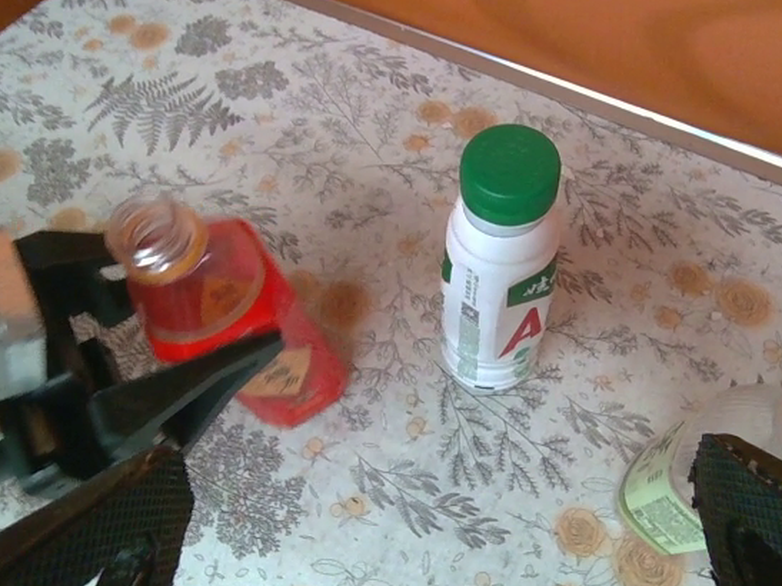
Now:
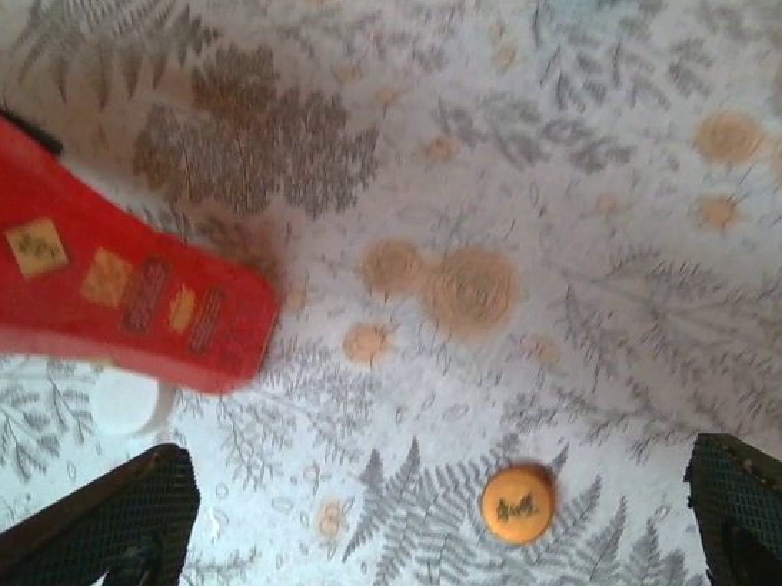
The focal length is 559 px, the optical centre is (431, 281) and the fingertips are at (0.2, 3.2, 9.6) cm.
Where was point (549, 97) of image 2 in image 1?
[447, 471]
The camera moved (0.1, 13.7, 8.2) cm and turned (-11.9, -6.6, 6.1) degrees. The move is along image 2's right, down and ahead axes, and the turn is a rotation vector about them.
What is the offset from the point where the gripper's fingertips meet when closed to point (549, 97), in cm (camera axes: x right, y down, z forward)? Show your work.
Same point in image 1: (447, 471)
Lens distortion: small
Without the rotation = (447, 471) rotated by (11.9, 6.6, -6.1) degrees = (523, 344)
Shift in y = 344 - 97 = 247 px
Pixels from centre = 344 - 281 = 63 px
Depth = (focal length · move down - pixels from centre · move ahead) / shift = (559 · 13.7 - 63 · 8.2) / 247 = (7658.3 - 516.6) / 247 = 7141.7 / 247 = 28.9 cm
Right of the camera = (x - centre x) · depth / focal length = (549 - 431) · 28.9 / 559 = 6.1 cm
Down from the camera = (y - centre y) · depth / focal length = (97 - 281) · 28.9 / 559 = -9.5 cm
From the fingertips = (right, down, depth) - fingertips = (6.1, -9.5, 28.9) - (0.2, 3.2, 9.6) = (5.9, -12.7, 19.3) cm
Between the fingers? no
